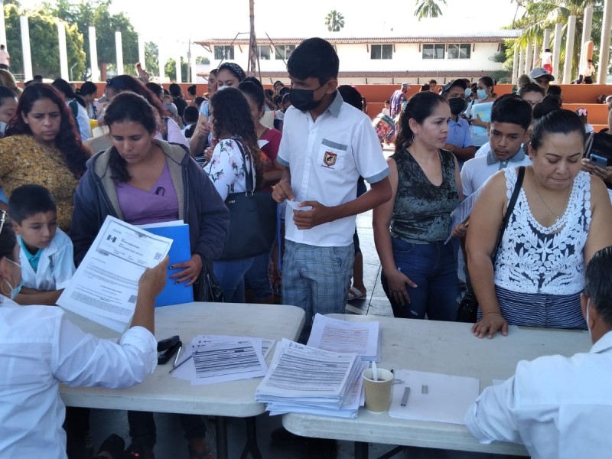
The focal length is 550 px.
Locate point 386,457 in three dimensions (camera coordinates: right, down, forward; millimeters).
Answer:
(304, 861, 2090)

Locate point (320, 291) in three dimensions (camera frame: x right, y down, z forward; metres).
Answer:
(0.06, 0.26, 2.38)

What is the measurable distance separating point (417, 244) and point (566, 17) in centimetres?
2329

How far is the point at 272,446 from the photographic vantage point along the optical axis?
2.61 meters

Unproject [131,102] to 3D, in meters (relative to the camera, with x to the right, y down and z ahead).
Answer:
(-0.67, -0.49, 2.14)

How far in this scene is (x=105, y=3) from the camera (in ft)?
189

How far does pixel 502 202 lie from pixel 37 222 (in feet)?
5.85

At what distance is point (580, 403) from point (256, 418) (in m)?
2.00

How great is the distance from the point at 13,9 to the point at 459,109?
44.7m

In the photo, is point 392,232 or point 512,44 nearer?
point 392,232

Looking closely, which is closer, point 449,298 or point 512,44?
point 449,298

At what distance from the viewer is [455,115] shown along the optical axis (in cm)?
525

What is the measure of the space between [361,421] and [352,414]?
3cm

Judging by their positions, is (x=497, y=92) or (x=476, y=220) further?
(x=497, y=92)

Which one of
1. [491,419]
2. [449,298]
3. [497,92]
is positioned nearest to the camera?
[491,419]

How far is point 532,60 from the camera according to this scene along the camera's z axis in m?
26.5

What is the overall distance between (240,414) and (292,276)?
0.99 m

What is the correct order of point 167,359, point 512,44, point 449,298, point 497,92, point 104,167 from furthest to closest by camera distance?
point 512,44 → point 497,92 → point 449,298 → point 104,167 → point 167,359

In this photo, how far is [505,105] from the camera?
2736 mm

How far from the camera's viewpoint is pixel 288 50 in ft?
123

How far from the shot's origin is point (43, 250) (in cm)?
222

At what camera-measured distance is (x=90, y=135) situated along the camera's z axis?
5039mm

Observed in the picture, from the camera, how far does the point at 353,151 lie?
7.43ft
